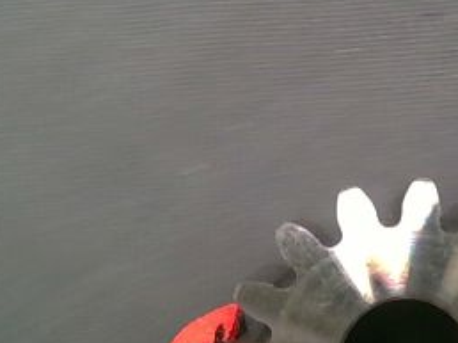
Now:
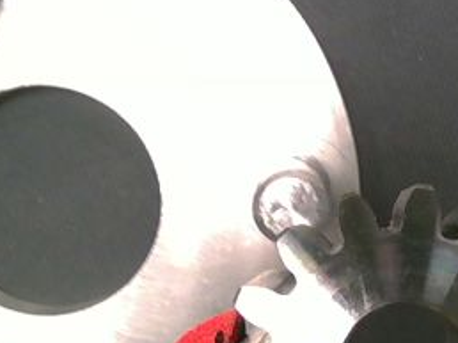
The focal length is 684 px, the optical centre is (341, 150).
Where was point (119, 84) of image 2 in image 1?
out of view
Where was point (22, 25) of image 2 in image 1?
out of view
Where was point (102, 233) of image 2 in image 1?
out of view
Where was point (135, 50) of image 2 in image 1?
out of view
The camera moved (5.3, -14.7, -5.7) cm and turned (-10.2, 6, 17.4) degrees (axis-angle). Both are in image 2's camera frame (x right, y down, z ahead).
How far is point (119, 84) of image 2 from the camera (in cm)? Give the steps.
In image 1: out of view, so can't triangulate
Estimated depth ≈ 14.6 cm
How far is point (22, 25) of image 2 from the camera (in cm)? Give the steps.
In image 1: out of view, so can't triangulate
Estimated depth ≈ 14.3 cm
